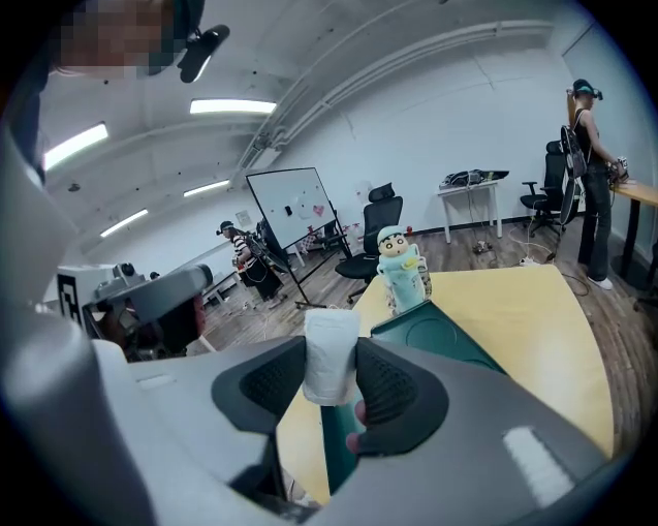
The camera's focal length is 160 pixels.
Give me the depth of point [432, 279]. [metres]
0.426 metres
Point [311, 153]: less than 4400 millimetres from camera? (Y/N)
Y
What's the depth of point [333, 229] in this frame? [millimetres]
3293 millimetres
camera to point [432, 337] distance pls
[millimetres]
210 millimetres
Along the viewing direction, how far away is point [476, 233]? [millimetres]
1696 millimetres
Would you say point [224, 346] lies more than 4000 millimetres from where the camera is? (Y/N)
N
